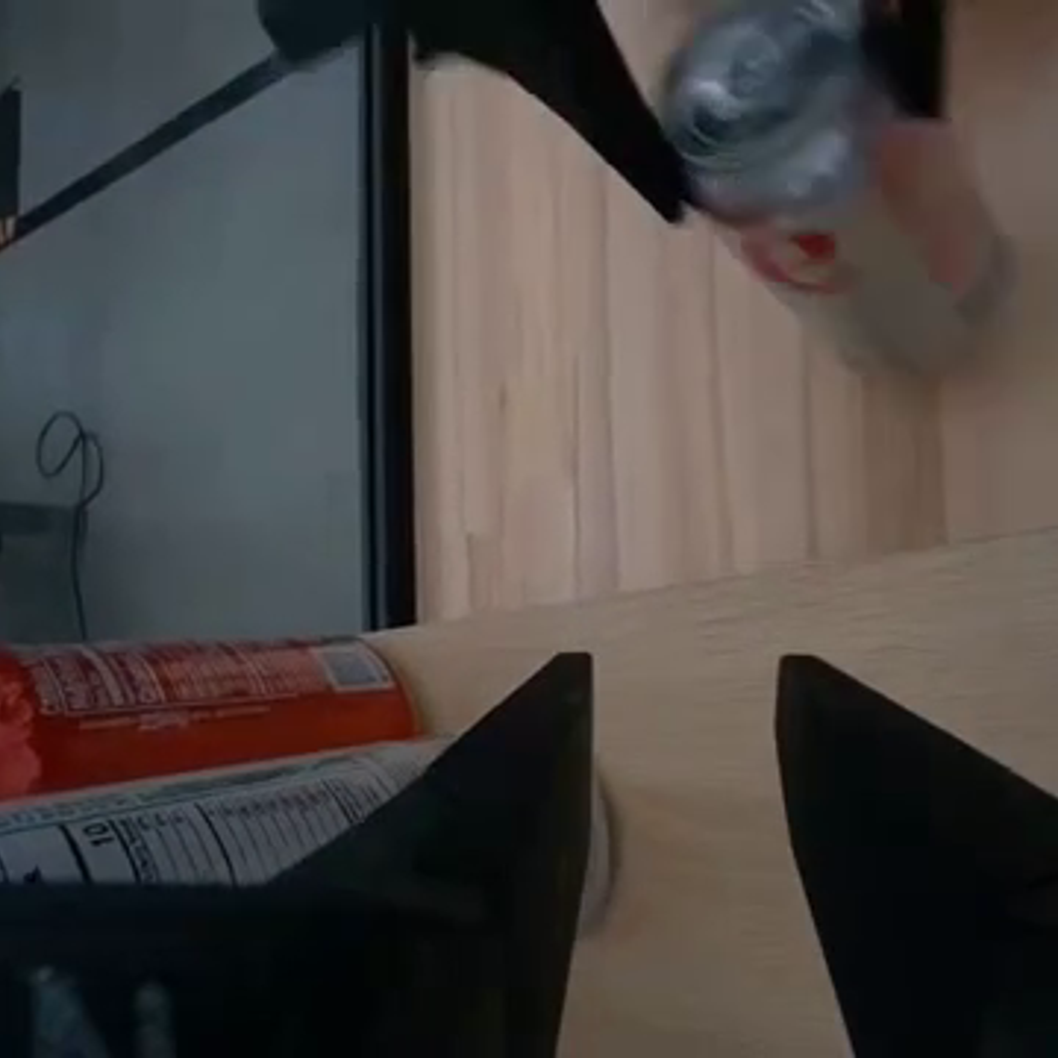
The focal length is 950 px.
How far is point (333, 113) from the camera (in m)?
1.988
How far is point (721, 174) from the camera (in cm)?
23.3
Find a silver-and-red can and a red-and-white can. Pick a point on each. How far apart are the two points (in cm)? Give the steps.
Silver-and-red can: pixel (830, 177), depth ≈ 23.1 cm
Red-and-white can: pixel (33, 721), depth ≈ 19.4 cm
Difference in the image plane ≈ 21.3 cm
Depth difference = 23.1 − 19.4 = 3.7 cm
Total distance = √(difference in the image plane² + depth difference²) = √(21.3² + 3.7²) = 21.6 cm
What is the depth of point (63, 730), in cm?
19.6
